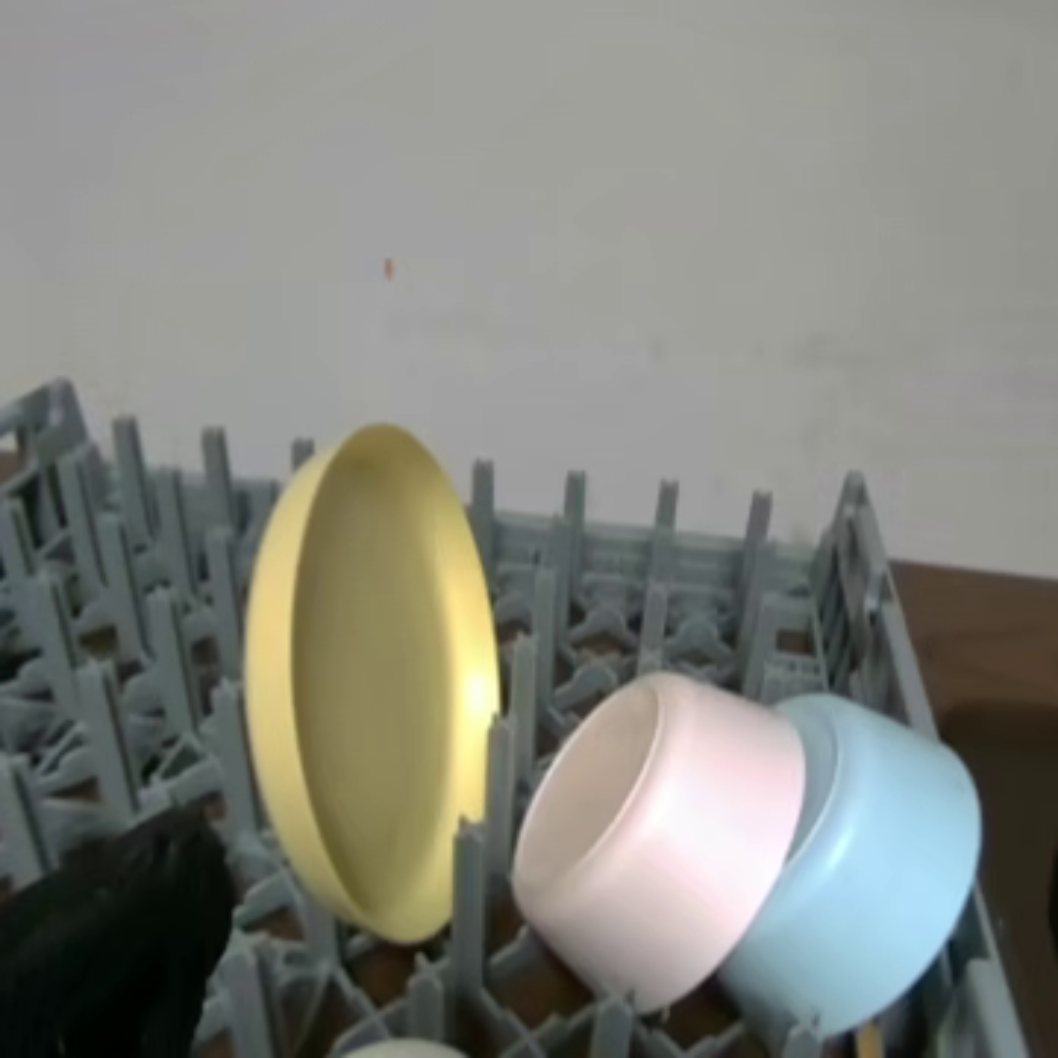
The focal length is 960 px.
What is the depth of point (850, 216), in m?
0.571
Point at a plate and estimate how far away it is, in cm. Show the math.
Location: (371, 650)
Endpoints: (371, 427), (371, 930)
Span in pixels = 930 - 427 = 503 px
Actual span ≈ 17.0 cm
Distance = focal length · actual span / span in pixels = 960 · 17.0 / 503 = 32.4 cm
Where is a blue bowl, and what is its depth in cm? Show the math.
Location: (853, 924)
Endpoints: (788, 859), (965, 899)
Span in pixels = √((965 - 788)² + (899 - 859)²) = 181 px
Actual span ≈ 5.5 cm
Distance = focal length · actual span / span in pixels = 960 · 5.5 / 181 = 29.2 cm
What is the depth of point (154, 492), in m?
0.562
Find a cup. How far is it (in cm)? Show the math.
Location: (665, 806)
Endpoints: (585, 977), (727, 693)
Span in pixels = √((727 - 585)² + (977 - 693)²) = 318 px
Actual span ≈ 10.2 cm
Distance = focal length · actual span / span in pixels = 960 · 10.2 / 318 = 30.8 cm
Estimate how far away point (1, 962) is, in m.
0.064
